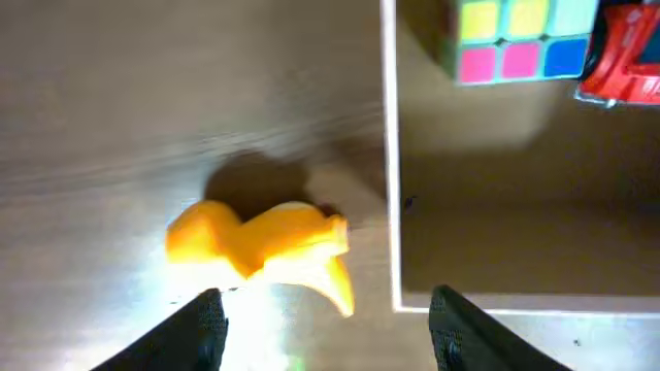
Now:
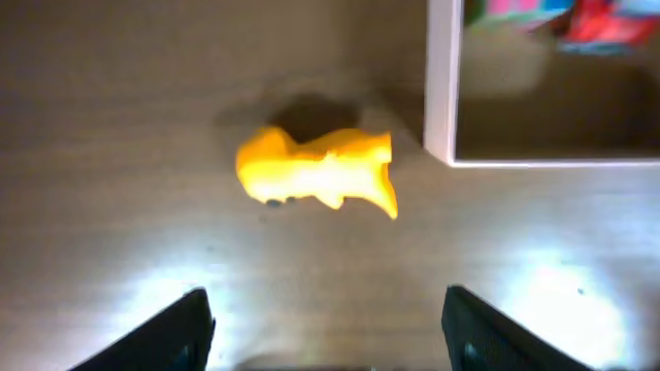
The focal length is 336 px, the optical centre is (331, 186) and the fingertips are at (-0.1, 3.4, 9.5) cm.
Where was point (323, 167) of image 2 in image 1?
[263, 271]
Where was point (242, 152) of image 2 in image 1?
[170, 242]
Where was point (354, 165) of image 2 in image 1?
[301, 261]
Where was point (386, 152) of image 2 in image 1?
[337, 246]
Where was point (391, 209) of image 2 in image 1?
[346, 307]
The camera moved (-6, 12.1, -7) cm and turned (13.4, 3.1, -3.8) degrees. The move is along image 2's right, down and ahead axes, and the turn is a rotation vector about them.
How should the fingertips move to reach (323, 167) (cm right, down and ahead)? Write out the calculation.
Match in image 1: (263, 271)
Lens distortion: small
Without the rotation = (263, 271) rotated by (-13.4, -3.1, 3.8) degrees = (228, 357)
Shift in y = 357 - 167 = 190 px
Pixels from centre = 357 - 186 = 171 px
Depth = (focal length · move down - pixels from centre · move ahead) / shift = (336 · 12.1 - 171 · (-7)) / 190 = (4065.6 - (-1197)) / 190 = 5262.6 / 190 = 27.7 cm
Right of the camera = (x - centre x) · depth / focal length = (323 - 331) · 27.7 / 336 = -0.7 cm
Down from the camera = (y - centre y) · depth / focal length = (167 - 186) · 27.7 / 336 = -1.6 cm
Offset = (right, down, depth) - fingertips = (-0.7, -1.6, 27.7) - (-0.1, 3.4, 9.5) = (-0.6, -5.0, 18.2) cm
Is that point where the fingertips would close? no
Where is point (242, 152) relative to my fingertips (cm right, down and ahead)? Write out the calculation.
Match in image 1: (170, 242)
Lens distortion: small
Without the rotation = (170, 242) rotated by (-13.4, -3.1, 3.8) degrees = (129, 318)
Shift in y = 318 - 152 = 166 px
Pixels from centre = 318 - 186 = 132 px
Depth = (focal length · move down - pixels from centre · move ahead) / shift = (336 · 12.1 - 132 · (-7)) / 166 = (4065.6 - (-924)) / 166 = 4989.6 / 166 = 30.1 cm
Right of the camera = (x - centre x) · depth / focal length = (242 - 331) · 30.1 / 336 = -8.0 cm
Down from the camera = (y - centre y) · depth / focal length = (152 - 186) · 30.1 / 336 = -3.0 cm
Offset = (right, down, depth) - fingertips = (-8.0, -3.0, 30.1) - (-0.1, 3.4, 9.5) = (-7.9, -6.4, 20.6) cm
Is that point where the fingertips would close? no
